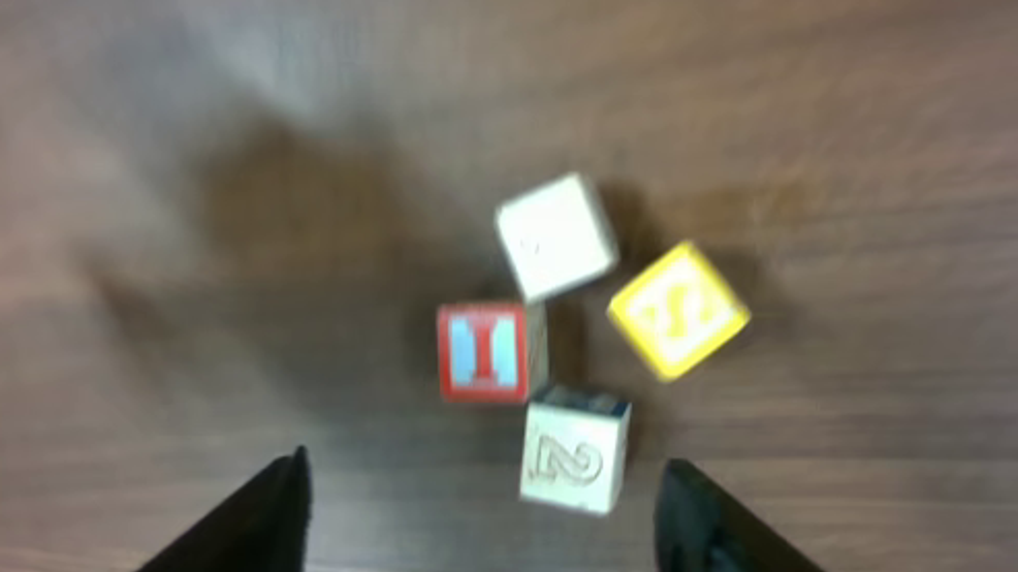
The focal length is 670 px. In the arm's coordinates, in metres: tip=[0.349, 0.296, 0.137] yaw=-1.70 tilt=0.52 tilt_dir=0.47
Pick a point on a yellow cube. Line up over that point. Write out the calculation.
Yellow cube: pixel (680, 314)
Spot straight below the gripper: (614, 343)
Error right in the image ≈ 0.023 m
Error up in the image ≈ 0.014 m
Image right, in the arm's axes = (cos(yaw), sin(yaw)) = (cos(-1.70), sin(-1.70)) = (-0.129, -0.992)
Image up, in the arm's axes = (-sin(yaw), cos(yaw)) = (0.992, -0.129)
Move = error right × image right + error up × image up = 0.023 × (-0.129, -0.992) + 0.014 × (0.992, -0.129) = (0.011, -0.025) m
Goal = tip + move = (0.349, 0.296) + (0.011, -0.025) = (0.360, 0.271) m
Length of the move = √(0.011² + (-0.025)²) = 0.027 m
Already lined up (within 0.02 m)? 0.027 ≥ 0.02, so no
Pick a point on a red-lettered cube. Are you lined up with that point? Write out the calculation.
Red-lettered cube: pixel (492, 331)
Spot straight below the gripper: (614, 343)
Error right in the image ≈ -0.035 m
Error up in the image ≈ 0.007 m
Image right, in the arm's axes = (cos(yaw), sin(yaw)) = (cos(-1.70), sin(-1.70)) = (-0.129, -0.992)
Image up, in the arm's axes = (-sin(yaw), cos(yaw)) = (0.992, -0.129)
Move = error right × image right + error up × image up = -0.035 × (-0.129, -0.992) + 0.007 × (0.992, -0.129) = (0.011, 0.034) m
Goal = tip + move = (0.349, 0.296) + (0.011, 0.034) = (0.360, 0.330) m
Length of the move = √(0.011² + 0.034²) = 0.036 m
Lined up (within 0.02 m)? 0.036 ≥ 0.02, so no
